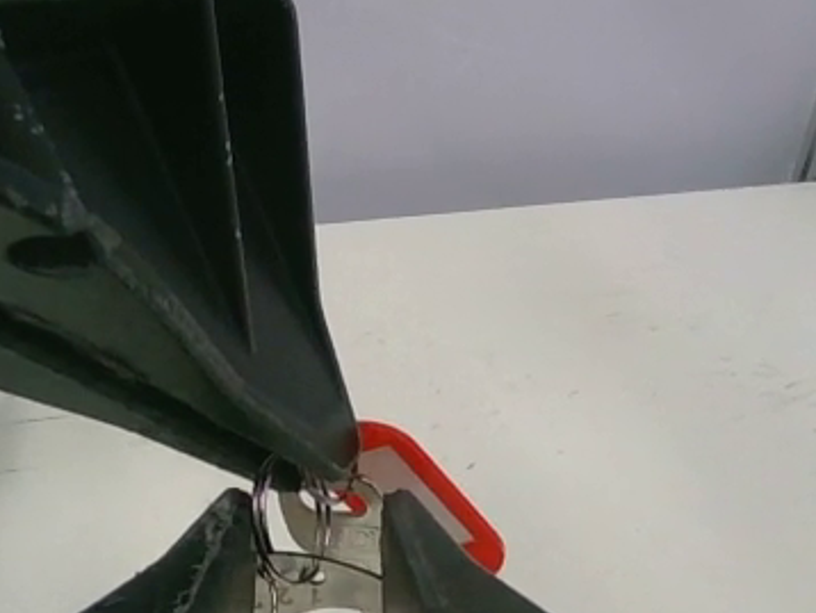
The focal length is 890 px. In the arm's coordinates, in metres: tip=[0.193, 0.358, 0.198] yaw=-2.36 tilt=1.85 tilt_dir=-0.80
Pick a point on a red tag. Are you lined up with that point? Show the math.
Red tag: at (397, 463)
Where the gripper would land if lowered straight down: (318, 507)
Gap right in the image ≈ 0.014 m
Gap up in the image ≈ 0.010 m
Image right, in the arm's axes = (cos(yaw), sin(yaw)) = (cos(-2.36), sin(-2.36)) = (-0.710, -0.704)
Image up, in the arm's axes = (-sin(yaw), cos(yaw)) = (0.704, -0.710)
Move = gap right · image right + gap up · image up = 0.014 · (-0.710, -0.704) + 0.010 · (0.704, -0.710) = (-0.003, -0.017) m
New position = tip + move = (0.193, 0.358) + (-0.003, -0.017) = (0.190, 0.341) m
Length of the move = √((-0.003)² + (-0.017)²) = 0.017 m
Lined up (within 0.02 m)? 0.017 < 0.02, so yes
